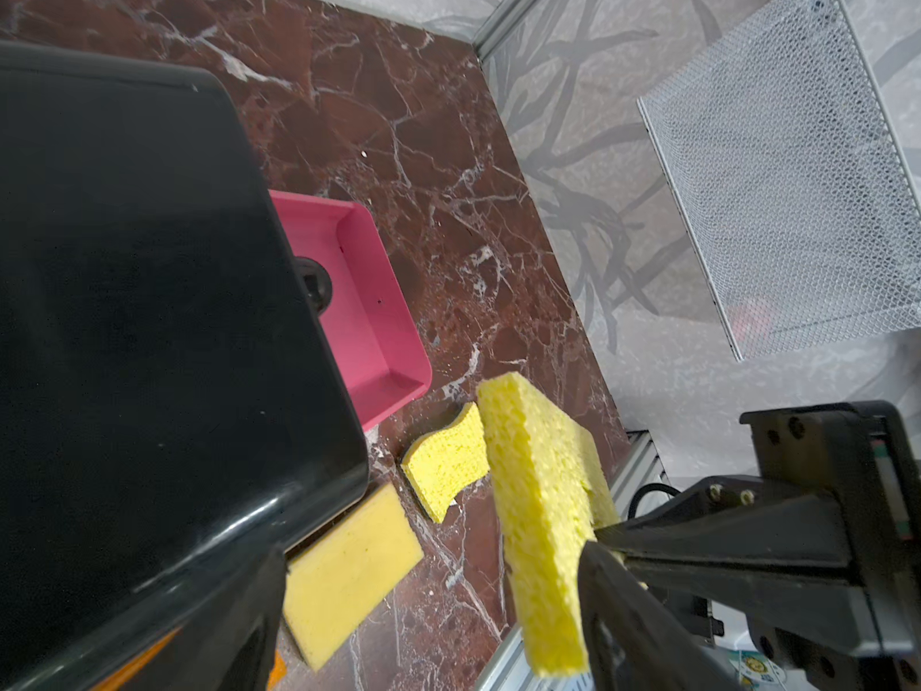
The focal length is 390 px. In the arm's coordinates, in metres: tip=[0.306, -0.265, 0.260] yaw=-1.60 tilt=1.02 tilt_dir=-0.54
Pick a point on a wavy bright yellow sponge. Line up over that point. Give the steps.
Wavy bright yellow sponge: at (445, 464)
Spot straight below the gripper: (324, 544)
Offset right in the picture ≈ 0.194 m
Offset up in the picture ≈ 0.048 m
Picture right, in the arm's axes = (cos(yaw), sin(yaw)) = (cos(-1.60), sin(-1.60)) = (-0.029, -1.000)
Picture up, in the arm's axes = (-sin(yaw), cos(yaw)) = (1.000, -0.029)
Move = offset right × picture right + offset up × picture up = 0.194 × (-0.029, -1.000) + 0.048 × (1.000, -0.029) = (0.042, -0.195) m
Target = tip + move = (0.306, -0.265) + (0.042, -0.195) = (0.348, -0.460) m
Length of the move = √(0.042² + (-0.195)²) = 0.199 m
Lined up before moving (within 0.02 m)? 0.199 ≥ 0.02, so no
